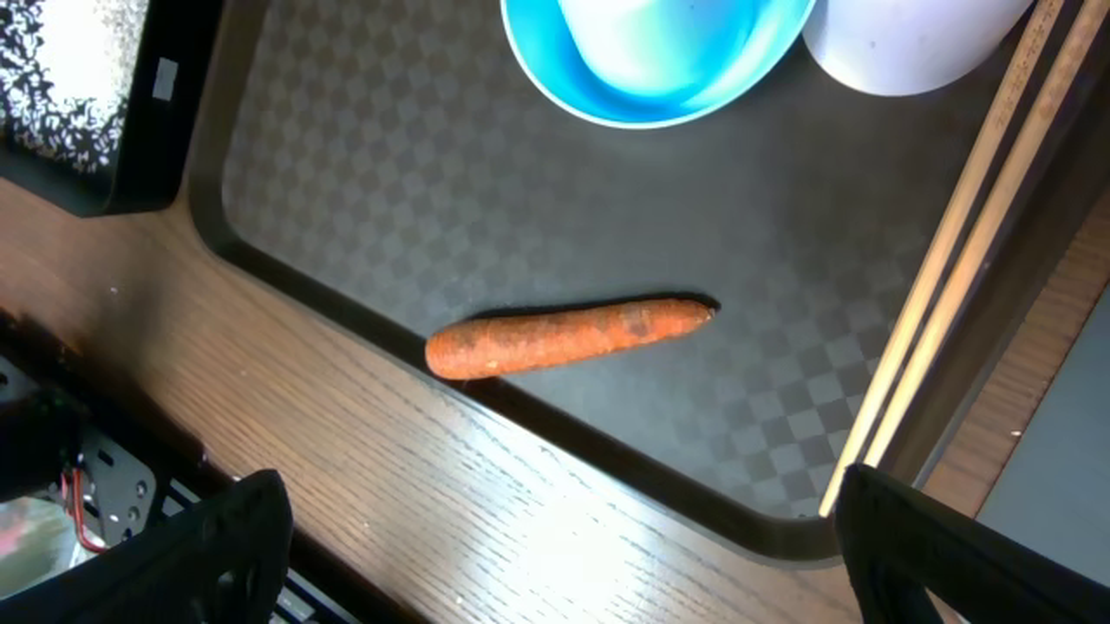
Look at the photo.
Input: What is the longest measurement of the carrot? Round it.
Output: 5 inches end to end.
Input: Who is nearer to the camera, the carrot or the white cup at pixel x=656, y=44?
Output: I'd say the white cup.
